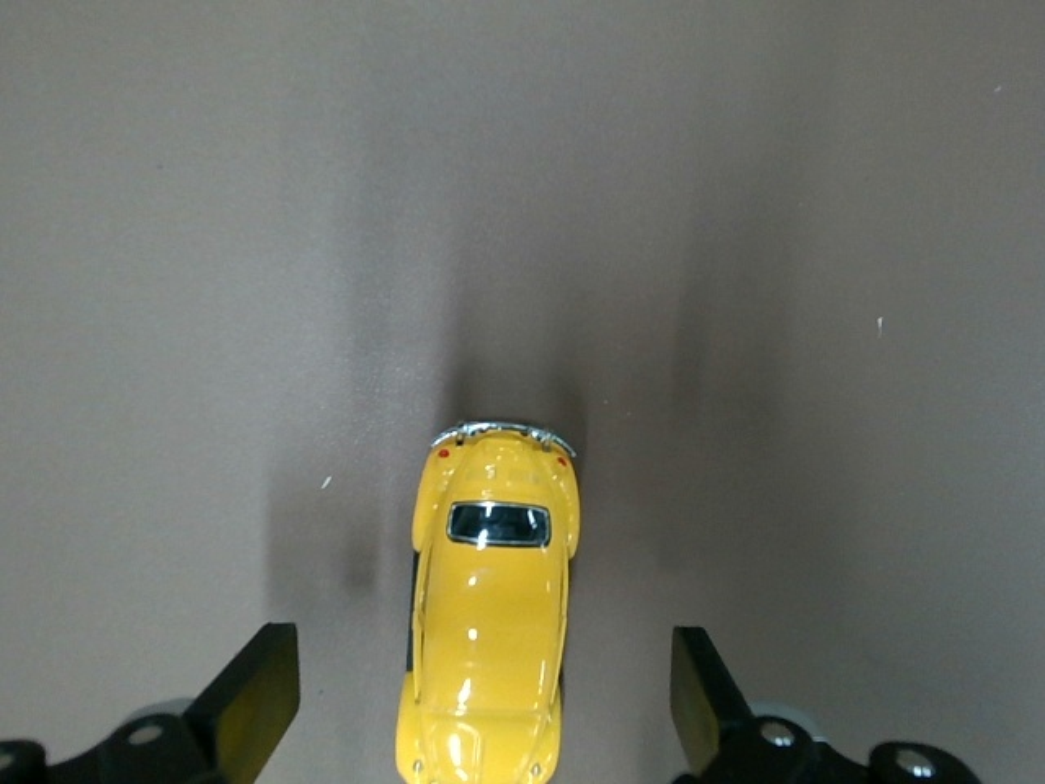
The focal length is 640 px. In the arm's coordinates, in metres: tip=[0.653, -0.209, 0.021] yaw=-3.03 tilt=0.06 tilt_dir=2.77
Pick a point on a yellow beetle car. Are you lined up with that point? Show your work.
Yellow beetle car: pixel (489, 611)
Spot straight below the gripper: (487, 638)
Gap right in the image: about 0.000 m
Gap up in the image: about 0.013 m
Image right, in the arm's axes = (cos(yaw), sin(yaw)) = (cos(-3.03), sin(-3.03)) = (-0.994, -0.111)
Image up, in the arm's axes = (-sin(yaw), cos(yaw)) = (0.111, -0.994)
Move = gap right * image right + gap up * image up = 0.000 * (-0.994, -0.111) + 0.013 * (0.111, -0.994) = (0.001, -0.013) m
New position = tip + move = (0.653, -0.209) + (0.001, -0.013) = (0.654, -0.222) m
Distance to move = sqrt(0.001^2 + (-0.013)^2) = 0.013 m
Lined up (within 0.02 m)? 0.013 < 0.02, so yes
